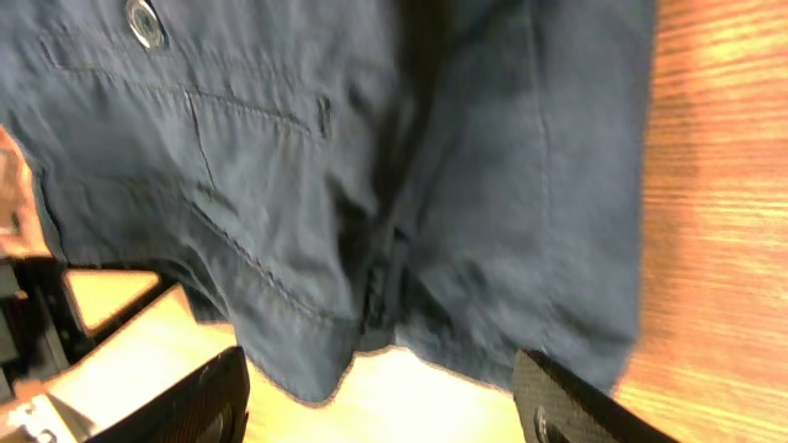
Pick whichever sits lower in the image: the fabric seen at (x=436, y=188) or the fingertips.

the fingertips

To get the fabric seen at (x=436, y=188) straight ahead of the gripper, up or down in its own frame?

up

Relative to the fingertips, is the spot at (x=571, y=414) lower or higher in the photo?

lower

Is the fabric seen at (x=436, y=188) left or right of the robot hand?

right

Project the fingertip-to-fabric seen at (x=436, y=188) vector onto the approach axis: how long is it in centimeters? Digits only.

6.1

